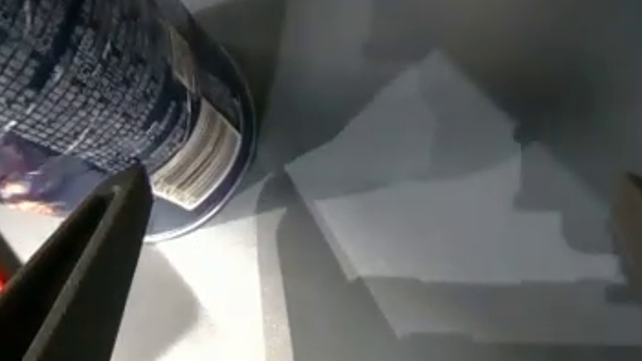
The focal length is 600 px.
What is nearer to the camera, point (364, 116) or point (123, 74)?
point (123, 74)

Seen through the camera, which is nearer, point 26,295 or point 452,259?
point 26,295

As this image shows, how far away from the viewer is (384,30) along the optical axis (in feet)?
0.650

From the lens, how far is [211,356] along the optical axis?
18.3 cm

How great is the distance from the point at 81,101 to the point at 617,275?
5.83 inches

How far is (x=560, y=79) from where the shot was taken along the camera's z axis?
0.608 feet

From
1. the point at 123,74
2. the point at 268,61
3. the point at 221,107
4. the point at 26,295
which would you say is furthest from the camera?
the point at 268,61

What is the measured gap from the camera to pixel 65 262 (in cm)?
9.6

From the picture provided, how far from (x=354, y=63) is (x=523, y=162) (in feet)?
0.205

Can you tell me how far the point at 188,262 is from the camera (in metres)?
0.192

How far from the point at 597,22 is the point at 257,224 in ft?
0.409

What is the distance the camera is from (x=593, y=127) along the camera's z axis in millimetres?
180

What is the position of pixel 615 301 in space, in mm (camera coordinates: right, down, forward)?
(85, 35, 168)

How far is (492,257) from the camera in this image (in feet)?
0.579

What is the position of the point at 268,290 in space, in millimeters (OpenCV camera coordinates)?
(-16, 34, 185)

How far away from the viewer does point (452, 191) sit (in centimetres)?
18.3

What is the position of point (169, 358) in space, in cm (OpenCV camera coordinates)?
(-4.7, 5.5, 18.5)

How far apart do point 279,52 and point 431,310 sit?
9.8cm

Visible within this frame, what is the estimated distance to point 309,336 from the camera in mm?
180

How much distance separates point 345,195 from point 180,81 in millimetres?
68

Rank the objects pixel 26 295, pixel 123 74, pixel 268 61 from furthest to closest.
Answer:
pixel 268 61 > pixel 123 74 > pixel 26 295

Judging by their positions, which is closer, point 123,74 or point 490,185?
point 123,74
